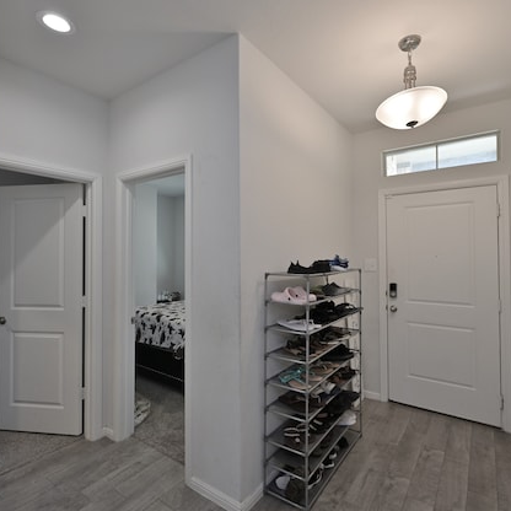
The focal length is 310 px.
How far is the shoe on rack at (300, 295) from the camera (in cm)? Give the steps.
Endpoints: (287, 295), (315, 295)
Actual size ≈ 17.5 cm
Size in pixels = 315 - 287 = 28 px
Depth = focal length * actual size / size in pixels = 310 * 17.5 / 28 = 193.8 cm
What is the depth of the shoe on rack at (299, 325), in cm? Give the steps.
Endpoints: (278, 324), (320, 324)
Actual size ≈ 25.5 cm
Size in pixels = 320 - 278 = 42 px
Depth = focal length * actual size / size in pixels = 310 * 25.5 / 42 = 188.2 cm
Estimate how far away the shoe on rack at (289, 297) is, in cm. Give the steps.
Endpoints: (270, 296), (307, 296)
Actual size ≈ 22.3 cm
Size in pixels = 307 - 270 = 37 px
Depth = focal length * actual size / size in pixels = 310 * 22.3 / 37 = 186.8 cm
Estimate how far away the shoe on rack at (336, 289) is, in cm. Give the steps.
Endpoints: (322, 294), (348, 288)
Actual size ≈ 18.4 cm
Size in pixels = sqrt((348 - 322)^2 + (294 - 288)^2) = 27 px
Depth = focal length * actual size / size in pixels = 310 * 18.4 / 27 = 211.3 cm
